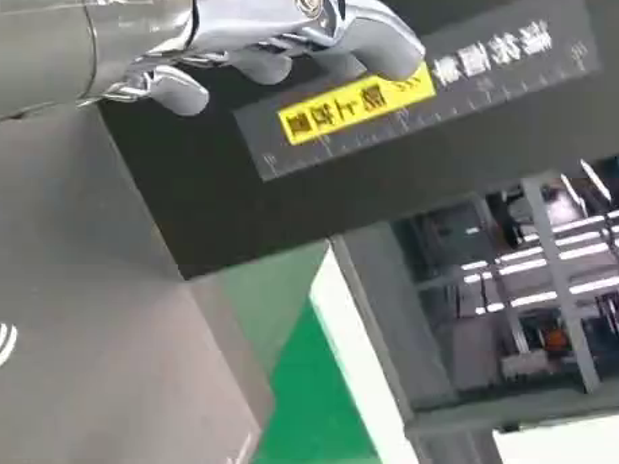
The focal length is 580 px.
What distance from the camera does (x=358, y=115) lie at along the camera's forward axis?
0.322m

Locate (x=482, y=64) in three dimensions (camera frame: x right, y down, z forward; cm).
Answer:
(8.7, -8.6, 29.7)

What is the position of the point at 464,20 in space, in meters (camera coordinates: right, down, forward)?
(0.077, -0.106, 0.291)

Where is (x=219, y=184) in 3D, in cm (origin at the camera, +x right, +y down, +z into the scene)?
(-5.6, -3.0, 35.7)

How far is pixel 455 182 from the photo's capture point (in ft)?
1.063

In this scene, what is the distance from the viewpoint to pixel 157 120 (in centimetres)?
35.0

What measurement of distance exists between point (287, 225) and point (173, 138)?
89mm

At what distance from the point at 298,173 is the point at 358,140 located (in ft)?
0.133

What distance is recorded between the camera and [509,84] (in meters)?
0.298

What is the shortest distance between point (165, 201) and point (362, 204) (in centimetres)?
12.8

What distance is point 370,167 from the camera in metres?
0.333

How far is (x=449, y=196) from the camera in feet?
1.075

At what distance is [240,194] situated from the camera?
357mm

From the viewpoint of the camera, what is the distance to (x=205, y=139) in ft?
1.140

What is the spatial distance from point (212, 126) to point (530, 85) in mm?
177

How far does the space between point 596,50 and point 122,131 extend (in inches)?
10.60

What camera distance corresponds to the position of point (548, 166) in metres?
0.310

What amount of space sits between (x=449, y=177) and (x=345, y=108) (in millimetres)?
69
